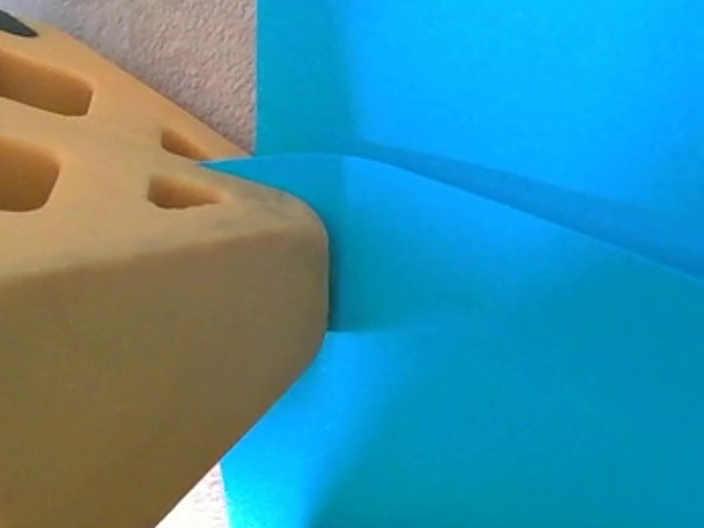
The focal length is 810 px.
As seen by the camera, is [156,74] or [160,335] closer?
[160,335]

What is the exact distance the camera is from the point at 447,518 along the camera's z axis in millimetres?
74

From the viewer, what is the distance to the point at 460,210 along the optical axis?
0.063 m

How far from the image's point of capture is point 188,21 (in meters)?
0.077

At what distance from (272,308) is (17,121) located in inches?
0.98

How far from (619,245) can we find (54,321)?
0.038 meters

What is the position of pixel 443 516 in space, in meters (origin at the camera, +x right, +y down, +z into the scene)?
(0.009, 0.024, 0.075)

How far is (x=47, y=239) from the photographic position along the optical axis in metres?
0.050

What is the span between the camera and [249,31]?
0.237 feet

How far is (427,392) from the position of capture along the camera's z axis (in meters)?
0.071

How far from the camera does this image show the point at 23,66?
0.074m

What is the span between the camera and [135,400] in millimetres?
56

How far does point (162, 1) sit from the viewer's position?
7.8 centimetres

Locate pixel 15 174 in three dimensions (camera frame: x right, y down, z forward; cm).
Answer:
(-2.6, -0.7, 6.1)

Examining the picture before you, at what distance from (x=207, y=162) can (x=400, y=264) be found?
19 millimetres

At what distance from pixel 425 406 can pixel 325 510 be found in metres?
0.022

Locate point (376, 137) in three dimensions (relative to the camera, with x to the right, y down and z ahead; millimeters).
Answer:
(2, -10, 66)

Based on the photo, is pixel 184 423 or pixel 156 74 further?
pixel 156 74
